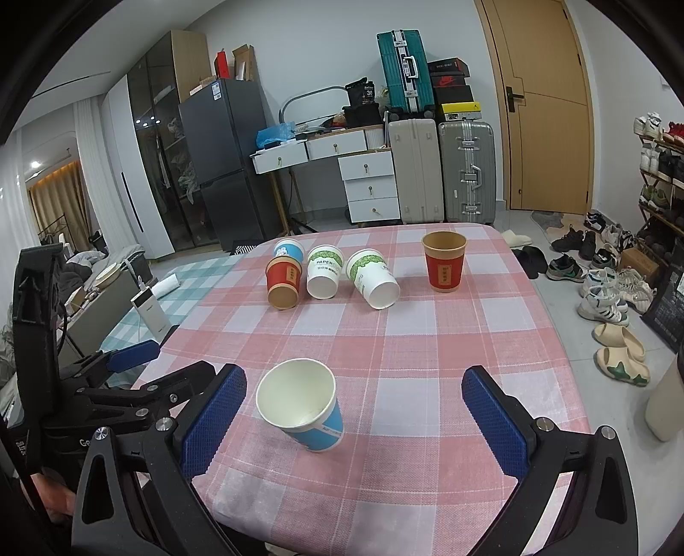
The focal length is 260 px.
What is the distance between the camera and point (520, 344)? No need to be exact. Tell me briefly. Answer: Somewhere near 0.3 meters.
Could you tell me how far apart point (326, 350) and point (411, 93) really are? No need to be exact. Tell me briefly. Answer: I get 1.6 meters.
Depth estimate for point (337, 105), please. No need to be exact. Tell me briefly. Answer: Somewhere near 1.7 meters.
How far does the camera sit from point (278, 142)? No need to be exact. Tell me briefly. Answer: Point (278, 142) sits about 1.6 meters away.
Which is the far one, point (540, 161) or point (399, 362)? Tell me briefly. Answer: Farther: point (540, 161)
Depth to point (326, 350), please. No need to be exact. Tell me briefly. Answer: Point (326, 350) sits about 0.4 meters away.
how far away is point (337, 105) from point (540, 161)
No need to be exact. Tell me briefly. Answer: It comes to 1.8 meters.
